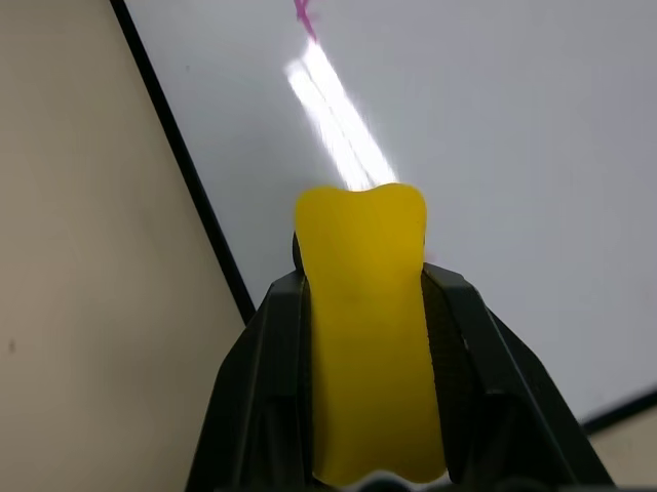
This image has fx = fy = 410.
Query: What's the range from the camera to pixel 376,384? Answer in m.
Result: 0.082 m
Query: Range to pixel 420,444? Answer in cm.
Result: 8.1 cm
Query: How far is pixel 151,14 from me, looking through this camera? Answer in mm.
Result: 137 mm
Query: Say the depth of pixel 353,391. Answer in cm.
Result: 8.2 cm
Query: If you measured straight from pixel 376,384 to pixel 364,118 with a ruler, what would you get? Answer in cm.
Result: 8.5 cm
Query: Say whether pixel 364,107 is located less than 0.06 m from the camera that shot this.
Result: no
